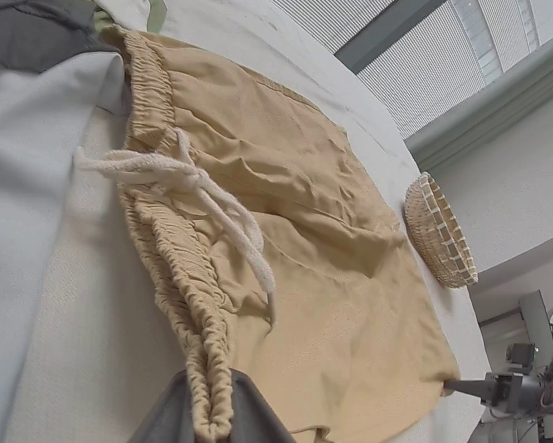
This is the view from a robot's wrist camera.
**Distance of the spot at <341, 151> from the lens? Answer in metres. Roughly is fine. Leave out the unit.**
0.42

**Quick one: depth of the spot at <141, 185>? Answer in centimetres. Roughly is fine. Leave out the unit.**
13

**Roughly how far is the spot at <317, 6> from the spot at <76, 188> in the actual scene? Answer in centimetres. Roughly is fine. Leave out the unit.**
143

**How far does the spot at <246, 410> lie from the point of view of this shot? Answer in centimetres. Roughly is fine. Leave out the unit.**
7

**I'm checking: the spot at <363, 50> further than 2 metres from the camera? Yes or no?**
No

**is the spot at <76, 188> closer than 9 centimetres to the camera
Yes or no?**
No

